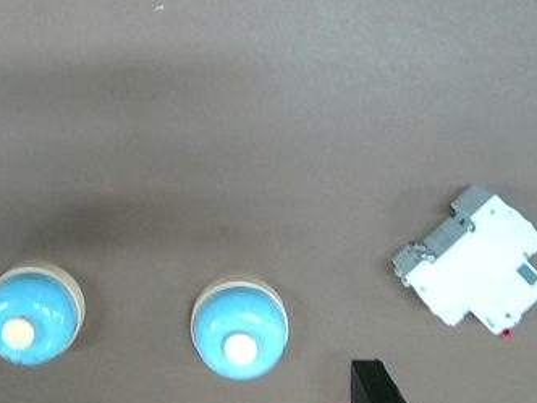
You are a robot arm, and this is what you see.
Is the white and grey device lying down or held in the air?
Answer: It is lying down on the surface.
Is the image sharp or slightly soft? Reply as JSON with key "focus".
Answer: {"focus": "slightly soft"}
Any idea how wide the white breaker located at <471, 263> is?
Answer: To fit around the white breaker located at <471, 263>, the fingers should spread 7.9 cm.
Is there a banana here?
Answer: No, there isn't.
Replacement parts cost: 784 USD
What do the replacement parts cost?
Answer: The replacement parts cost 784 USD.
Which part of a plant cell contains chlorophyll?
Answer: Chlorophyll is found in the chloroplasts.
